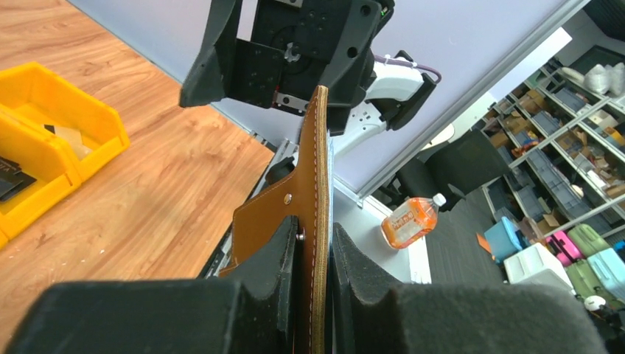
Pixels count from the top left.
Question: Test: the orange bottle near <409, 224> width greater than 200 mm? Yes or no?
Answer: No

